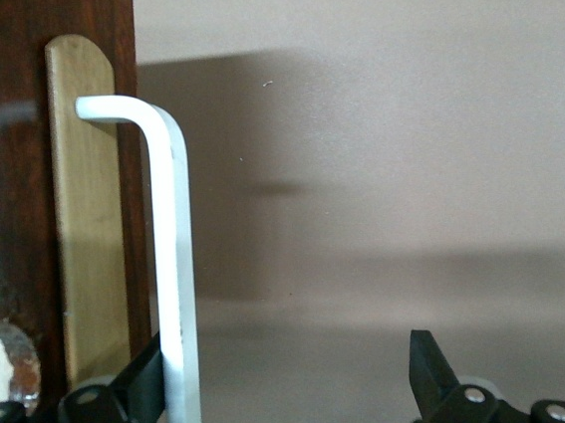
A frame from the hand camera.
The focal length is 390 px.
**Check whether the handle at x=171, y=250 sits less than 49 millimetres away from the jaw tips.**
Nope.

